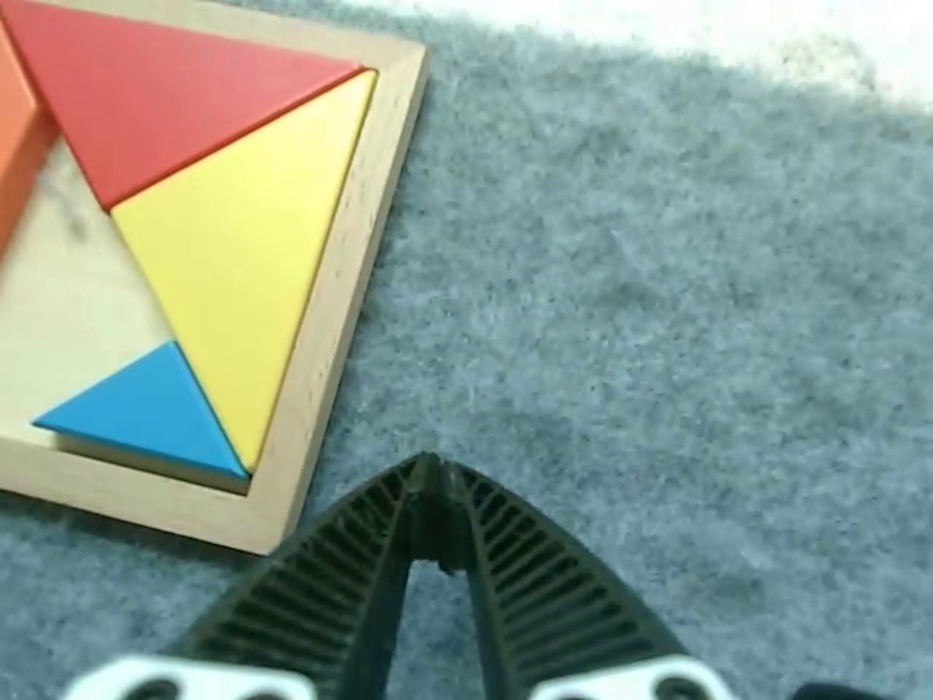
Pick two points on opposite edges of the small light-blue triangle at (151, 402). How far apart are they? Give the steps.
Physical size ~ 2.2 cm
Endpoints: (140, 451), (167, 342)
Size in pixels = sqrt((167 - 140)**2 + (451 - 342)**2) = 112 px
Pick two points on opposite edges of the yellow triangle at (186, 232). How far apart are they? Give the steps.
Physical size ~ 4.6 cm
Endpoints: (113, 209), (315, 272)
Size in pixels = sqrt((315 - 113)**2 + (272 - 209)**2) = 212 px
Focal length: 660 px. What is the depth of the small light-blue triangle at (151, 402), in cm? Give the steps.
Depth = focal length * physical size / size in pixels = 660 * 2.2 / 112 = 13.0 cm
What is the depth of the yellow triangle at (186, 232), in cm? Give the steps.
Depth = focal length * physical size / size in pixels = 660 * 4.6 / 212 = 14.3 cm
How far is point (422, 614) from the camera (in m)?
0.133
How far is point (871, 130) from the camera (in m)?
0.154
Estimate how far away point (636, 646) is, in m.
0.083
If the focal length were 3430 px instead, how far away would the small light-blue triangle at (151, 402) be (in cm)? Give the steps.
Depth = focal length * physical size / size in pixels = 3430 * 2.2 / 112 = 67.4 cm
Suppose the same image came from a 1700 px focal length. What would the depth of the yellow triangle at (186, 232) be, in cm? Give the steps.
Depth = focal length * physical size / size in pixels = 1700 * 4.6 / 212 = 36.9 cm
